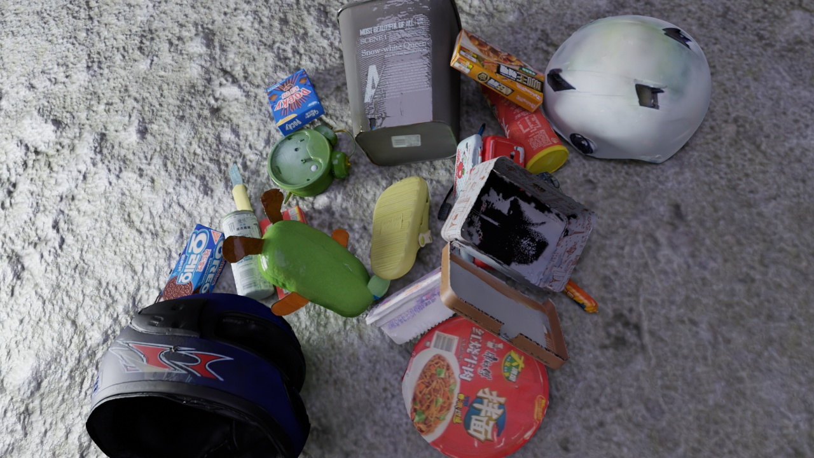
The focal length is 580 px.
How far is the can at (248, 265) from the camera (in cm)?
97.0
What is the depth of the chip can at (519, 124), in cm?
94.9
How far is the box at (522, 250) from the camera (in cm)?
77.3
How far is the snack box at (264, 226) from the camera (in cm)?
98.0
